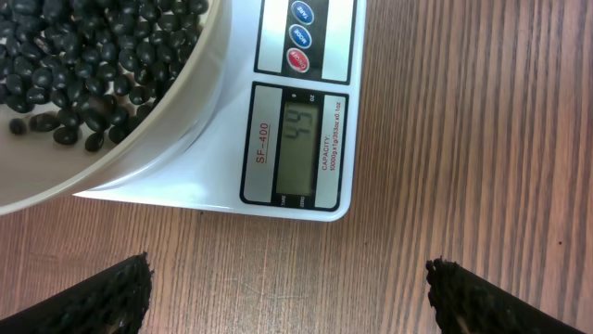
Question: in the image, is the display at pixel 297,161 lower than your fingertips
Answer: No

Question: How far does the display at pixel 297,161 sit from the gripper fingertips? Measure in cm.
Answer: Roughly 8.0 cm

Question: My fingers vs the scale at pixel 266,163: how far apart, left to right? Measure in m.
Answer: 0.017 m to the left

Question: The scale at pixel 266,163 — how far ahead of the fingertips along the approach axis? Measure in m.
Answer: Roughly 0.078 m

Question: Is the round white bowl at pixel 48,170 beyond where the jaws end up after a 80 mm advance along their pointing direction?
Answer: No

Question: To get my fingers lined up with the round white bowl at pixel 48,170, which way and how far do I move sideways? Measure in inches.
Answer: 4.5 in to the left

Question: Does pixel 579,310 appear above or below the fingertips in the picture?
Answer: Below

